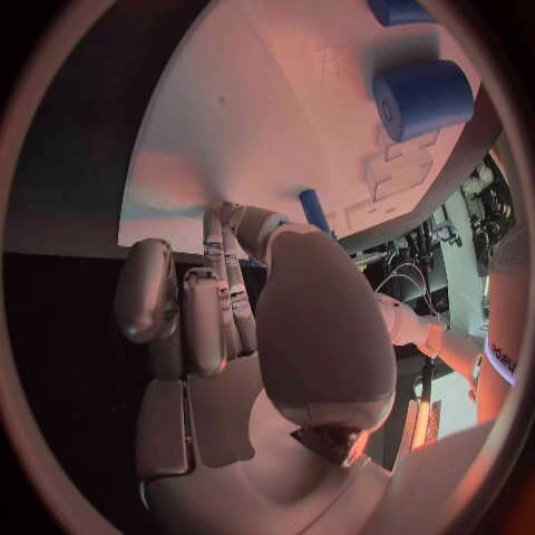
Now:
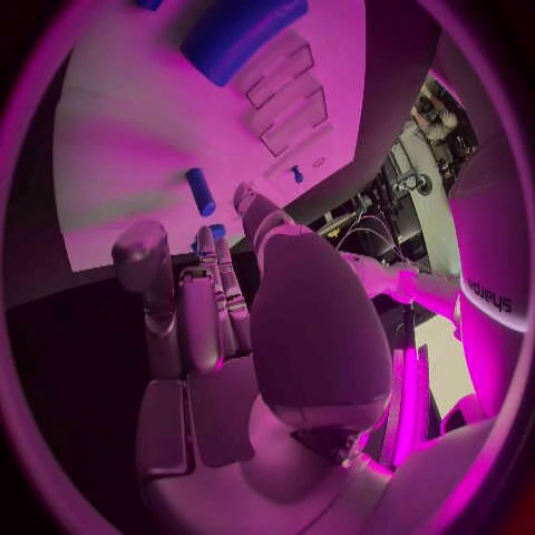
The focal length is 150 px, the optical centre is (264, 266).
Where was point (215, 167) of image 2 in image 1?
[318, 192]
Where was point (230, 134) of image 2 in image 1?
[348, 168]
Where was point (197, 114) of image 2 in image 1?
[340, 139]
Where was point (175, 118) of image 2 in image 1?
[322, 131]
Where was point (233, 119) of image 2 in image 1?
[359, 157]
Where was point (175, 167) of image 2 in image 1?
[288, 178]
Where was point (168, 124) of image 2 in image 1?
[313, 133]
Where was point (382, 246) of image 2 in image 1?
[409, 293]
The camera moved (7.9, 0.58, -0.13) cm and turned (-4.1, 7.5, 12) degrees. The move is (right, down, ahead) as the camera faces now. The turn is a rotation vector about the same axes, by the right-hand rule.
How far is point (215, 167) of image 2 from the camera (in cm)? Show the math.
In image 1: (318, 192)
Lens distortion: too large to triangulate
Depth by eye ~ 15.1 cm
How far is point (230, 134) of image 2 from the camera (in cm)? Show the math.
In image 1: (348, 168)
Lens distortion: too large to triangulate
Depth by eye ~ 12.1 cm
